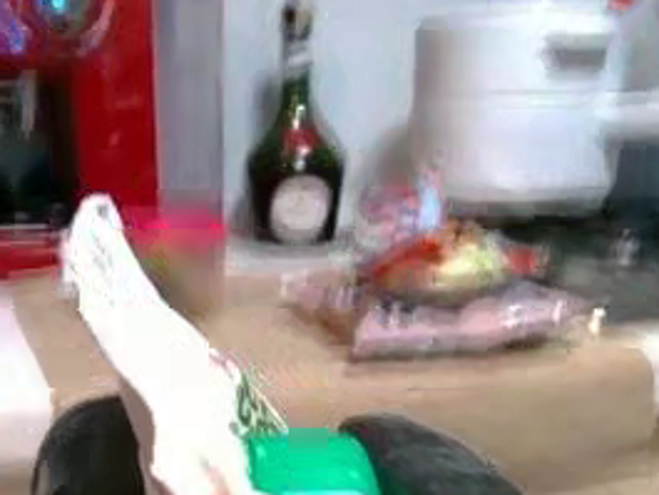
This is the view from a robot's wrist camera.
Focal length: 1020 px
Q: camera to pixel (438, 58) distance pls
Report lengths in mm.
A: 949 mm
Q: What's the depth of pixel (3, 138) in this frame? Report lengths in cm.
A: 89.2 cm
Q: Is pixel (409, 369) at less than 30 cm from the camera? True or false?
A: false
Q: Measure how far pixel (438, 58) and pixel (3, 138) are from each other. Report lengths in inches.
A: 15.6 in
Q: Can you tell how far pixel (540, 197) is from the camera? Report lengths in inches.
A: 36.5 in
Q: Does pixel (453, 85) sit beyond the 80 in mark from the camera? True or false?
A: false
